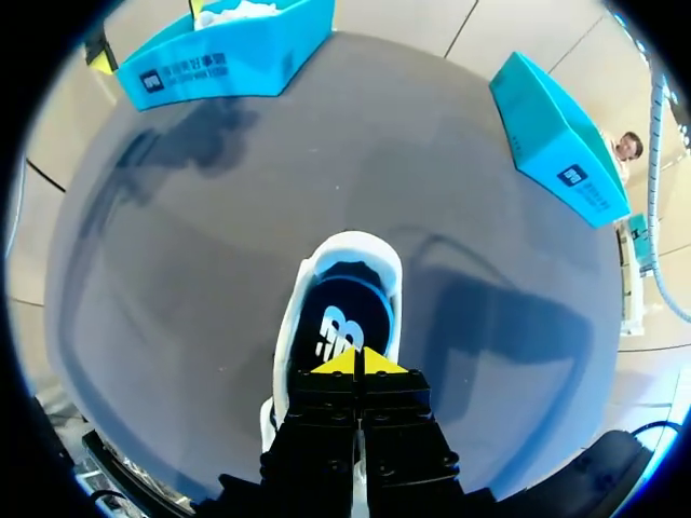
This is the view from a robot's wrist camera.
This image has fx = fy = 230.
In this image, the depth of the shoe at column 292, row 324 is roughly 5.0 in.
From the lens, point column 387, row 308 is about 4.6 in away.
Measured from the camera, the dark insole at column 342, row 313 is 5.0 in away.
Point column 284, row 262 is at a depth of 8.5 in.
Point column 323, row 77 is at a depth of 10.8 in.
